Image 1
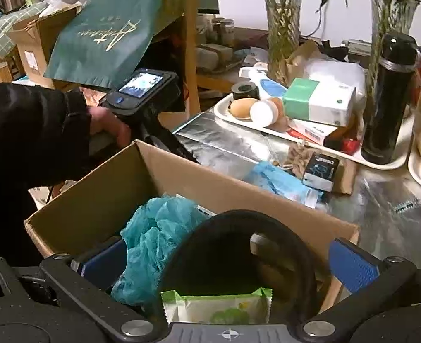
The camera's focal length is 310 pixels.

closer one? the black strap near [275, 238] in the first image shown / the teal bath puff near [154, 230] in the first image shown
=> black strap
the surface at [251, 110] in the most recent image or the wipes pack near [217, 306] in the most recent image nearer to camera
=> wipes pack near [217, 306] in the most recent image
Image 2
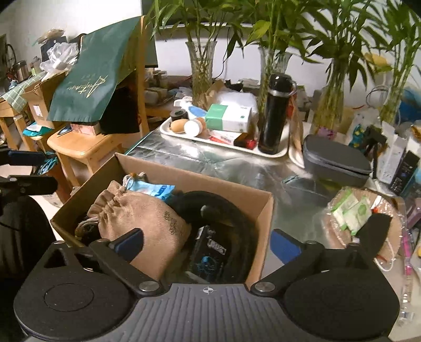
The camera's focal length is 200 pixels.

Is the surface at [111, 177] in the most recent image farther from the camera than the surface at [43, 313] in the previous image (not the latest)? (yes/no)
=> yes
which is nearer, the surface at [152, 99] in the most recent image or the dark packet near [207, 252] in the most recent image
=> dark packet near [207, 252] in the most recent image
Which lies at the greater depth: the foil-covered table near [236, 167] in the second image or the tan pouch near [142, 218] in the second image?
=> foil-covered table
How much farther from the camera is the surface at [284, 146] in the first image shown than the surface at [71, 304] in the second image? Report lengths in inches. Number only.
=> 21.7
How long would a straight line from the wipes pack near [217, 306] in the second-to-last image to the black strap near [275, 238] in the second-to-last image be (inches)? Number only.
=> 3.3
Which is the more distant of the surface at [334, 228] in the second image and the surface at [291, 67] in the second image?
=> surface at [291, 67] in the second image
